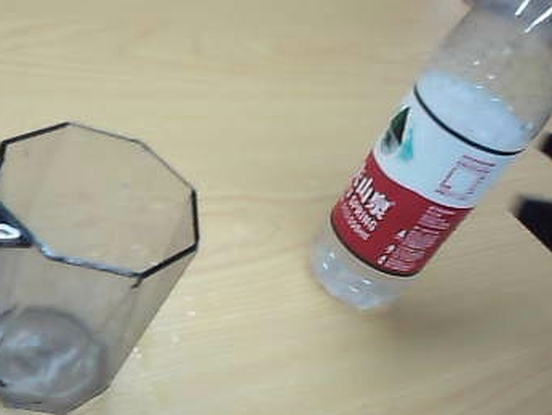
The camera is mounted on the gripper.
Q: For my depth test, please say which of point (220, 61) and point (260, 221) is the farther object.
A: point (220, 61)
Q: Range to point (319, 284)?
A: 46.0 cm
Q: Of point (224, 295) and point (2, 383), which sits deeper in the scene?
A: point (224, 295)
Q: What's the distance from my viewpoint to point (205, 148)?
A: 52.0 cm
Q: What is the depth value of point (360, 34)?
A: 80.6 cm
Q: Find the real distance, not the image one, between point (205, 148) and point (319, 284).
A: 13.4 cm
